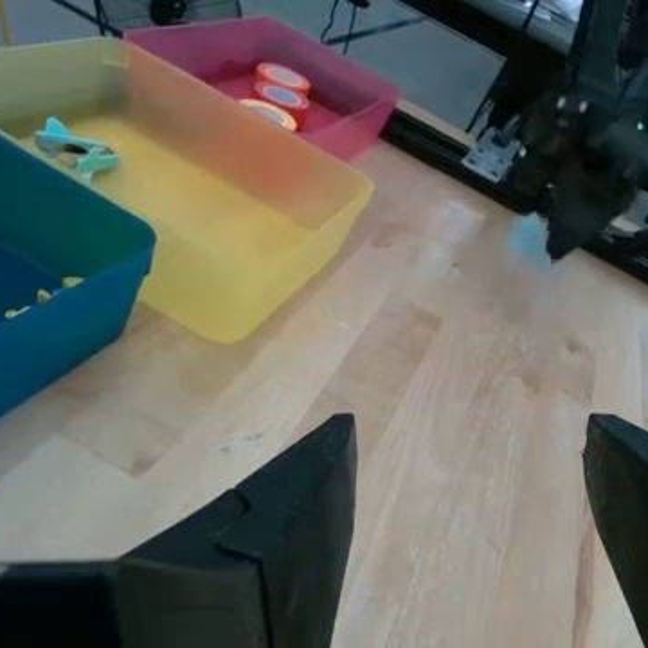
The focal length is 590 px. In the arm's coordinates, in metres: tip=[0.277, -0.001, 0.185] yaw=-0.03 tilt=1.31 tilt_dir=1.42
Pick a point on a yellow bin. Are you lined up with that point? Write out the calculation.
Yellow bin: pixel (249, 200)
Going straight down, the gripper lands: below the picture
Gap right in the picture: about -0.084 m
Gap up in the picture: about 0.387 m
Picture right, in the arm's axes = (cos(yaw), sin(yaw)) = (cos(-0.03), sin(-0.03)) = (1.000, -0.030)
Picture up, in the arm's axes = (-sin(yaw), cos(yaw)) = (0.030, 1.000)
Move = gap right * picture right + gap up * picture up = -0.084 * (1.000, -0.030) + 0.387 * (0.030, 1.000) = (-0.072, 0.390) m
New position = tip + move = (0.277, -0.001) + (-0.072, 0.390) = (0.205, 0.389) m
Length of the move = sqrt((-0.072)^2 + 0.390^2) = 0.397 m
Lined up (within 0.02 m)? 0.397 >= 0.02, so no
